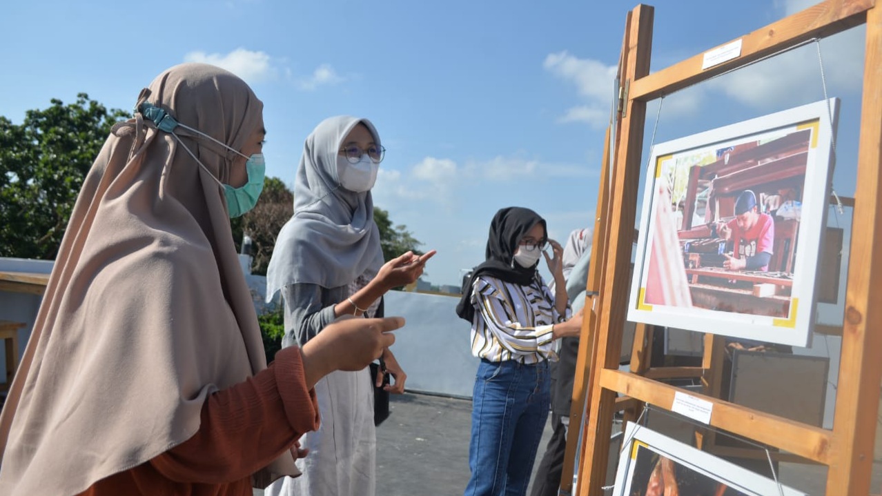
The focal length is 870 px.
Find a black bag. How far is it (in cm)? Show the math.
Location: (379, 391)
Edges: (379, 423), (380, 299)
Apparent size = √((380 - 379)² + (423 - 299)²) = 124 px
True size ≈ 29.5 cm
Depth = focal length · true size / apparent size = 870 · 29.5 / 124 = 207.0 cm
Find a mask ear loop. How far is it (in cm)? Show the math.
Location: (171, 127)
Edges: (138, 105), (246, 159)
Apparent size = √((246 - 138)² + (159 - 105)²) = 121 px
True size ≈ 16.9 cm
Depth = focal length · true size / apparent size = 870 · 16.9 / 121 = 121.5 cm
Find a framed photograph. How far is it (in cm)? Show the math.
Location: (738, 227)
Edges: (688, 328), (796, 107)
Apparent size = √((796 - 688)² + (328 - 107)²) = 246 px
True size ≈ 38.7 cm
Depth = focal length · true size / apparent size = 870 · 38.7 / 246 = 136.9 cm
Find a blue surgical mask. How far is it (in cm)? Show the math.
Location: (230, 193)
Edges: (143, 102), (259, 197)
Apparent size = √((259 - 143)² + (197 - 102)²) = 150 px
True size ≈ 25.2 cm
Depth = focal length · true size / apparent size = 870 · 25.2 / 150 = 146.2 cm
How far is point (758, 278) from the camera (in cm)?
133.1
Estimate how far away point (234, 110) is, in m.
1.267
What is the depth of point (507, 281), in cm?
254.1
